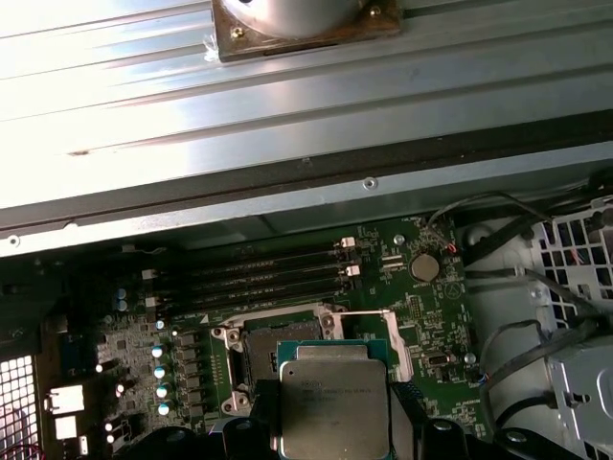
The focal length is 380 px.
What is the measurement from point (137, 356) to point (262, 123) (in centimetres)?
20.8

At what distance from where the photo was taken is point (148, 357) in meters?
0.284

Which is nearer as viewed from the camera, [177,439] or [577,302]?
[177,439]

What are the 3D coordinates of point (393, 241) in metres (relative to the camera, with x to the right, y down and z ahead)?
(0.066, 0.004, 0.288)

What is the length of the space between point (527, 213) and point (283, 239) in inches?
7.48

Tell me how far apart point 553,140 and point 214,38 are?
28.5 centimetres

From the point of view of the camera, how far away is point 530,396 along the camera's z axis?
280mm

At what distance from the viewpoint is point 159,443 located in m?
0.092

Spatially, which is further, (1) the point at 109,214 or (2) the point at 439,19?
(2) the point at 439,19

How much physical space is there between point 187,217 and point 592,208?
9.36 inches

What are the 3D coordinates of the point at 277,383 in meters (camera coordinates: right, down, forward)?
(-0.011, 0.057, 0.144)

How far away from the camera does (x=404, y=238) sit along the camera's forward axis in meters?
0.287

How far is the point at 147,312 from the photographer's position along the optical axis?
0.270 meters

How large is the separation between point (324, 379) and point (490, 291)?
20.7 cm

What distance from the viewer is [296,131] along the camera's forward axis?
31.2 centimetres

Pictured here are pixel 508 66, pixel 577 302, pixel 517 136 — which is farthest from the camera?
pixel 508 66

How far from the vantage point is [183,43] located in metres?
0.325

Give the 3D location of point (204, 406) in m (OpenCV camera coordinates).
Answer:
(-0.075, 0.126, 0.277)

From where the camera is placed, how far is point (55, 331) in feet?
0.862

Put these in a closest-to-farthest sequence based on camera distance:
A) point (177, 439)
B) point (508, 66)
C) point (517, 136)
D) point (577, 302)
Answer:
point (177, 439), point (517, 136), point (577, 302), point (508, 66)

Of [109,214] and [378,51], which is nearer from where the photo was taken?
[109,214]

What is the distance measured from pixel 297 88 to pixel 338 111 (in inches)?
1.58

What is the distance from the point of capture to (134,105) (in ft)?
1.051
